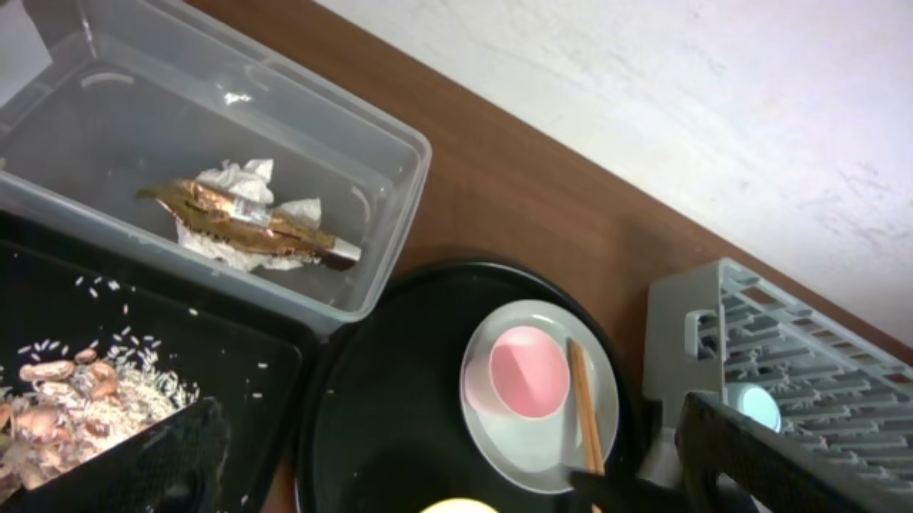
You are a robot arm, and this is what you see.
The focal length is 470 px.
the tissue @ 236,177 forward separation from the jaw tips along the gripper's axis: 30.2 cm
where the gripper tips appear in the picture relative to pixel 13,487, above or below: above
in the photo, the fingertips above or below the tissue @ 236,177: below
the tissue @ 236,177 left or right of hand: left
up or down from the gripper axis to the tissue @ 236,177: down
